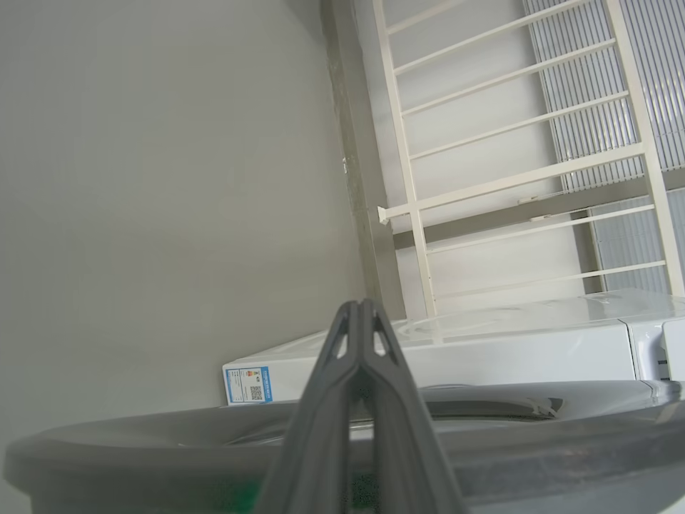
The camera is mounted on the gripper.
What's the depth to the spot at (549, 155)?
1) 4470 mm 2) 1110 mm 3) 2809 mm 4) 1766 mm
2
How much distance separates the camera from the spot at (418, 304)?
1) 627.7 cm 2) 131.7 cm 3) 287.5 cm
2
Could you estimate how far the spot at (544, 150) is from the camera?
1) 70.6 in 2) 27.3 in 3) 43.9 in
3
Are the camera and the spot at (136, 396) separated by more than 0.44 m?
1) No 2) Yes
2
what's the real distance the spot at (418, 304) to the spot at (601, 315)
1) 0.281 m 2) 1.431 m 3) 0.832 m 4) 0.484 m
3
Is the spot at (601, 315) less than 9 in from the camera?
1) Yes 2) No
2
